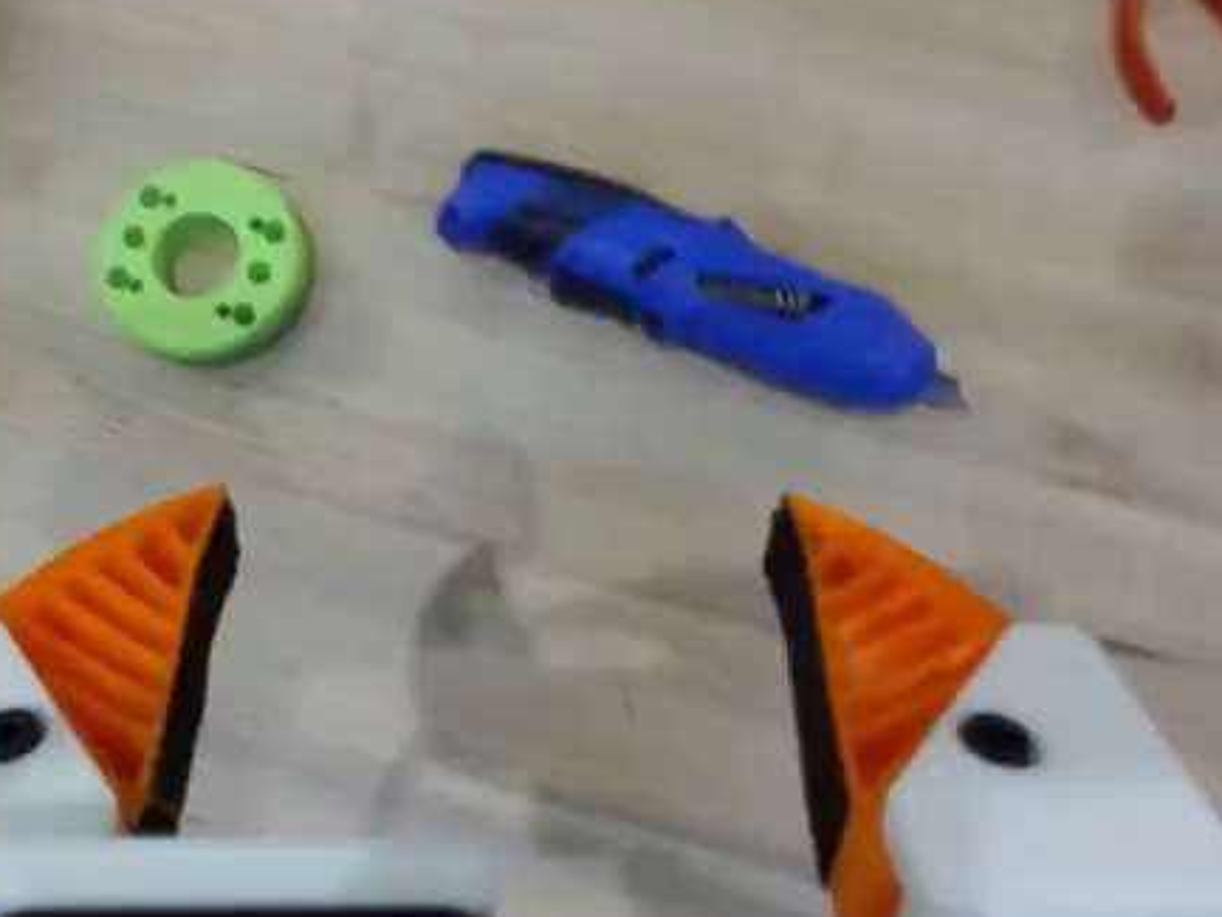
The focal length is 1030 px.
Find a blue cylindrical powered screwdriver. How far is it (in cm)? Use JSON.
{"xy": [650, 263], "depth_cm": 40.3}
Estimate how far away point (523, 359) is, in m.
0.440
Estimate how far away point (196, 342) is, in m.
0.429
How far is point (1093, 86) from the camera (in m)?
0.441
